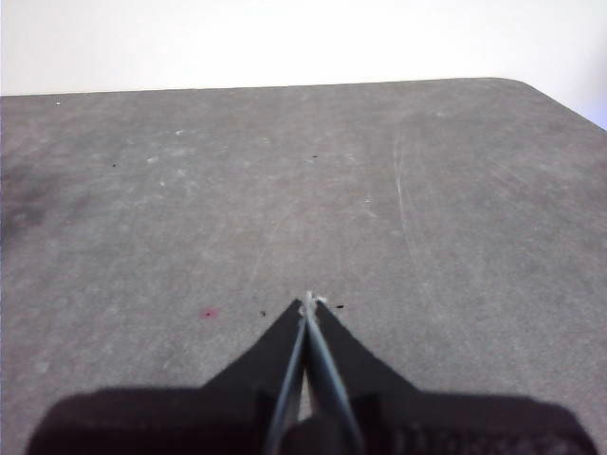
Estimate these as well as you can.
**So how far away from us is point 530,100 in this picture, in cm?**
It's 65.1 centimetres away.

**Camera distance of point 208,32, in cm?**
Depth: 66.9 centimetres.

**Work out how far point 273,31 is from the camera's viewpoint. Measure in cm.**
Roughly 67.5 centimetres from the viewpoint.

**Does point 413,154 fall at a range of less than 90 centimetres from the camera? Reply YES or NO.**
YES.

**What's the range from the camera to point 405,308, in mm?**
The depth is 294 millimetres.

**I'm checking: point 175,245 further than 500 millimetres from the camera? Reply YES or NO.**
NO.

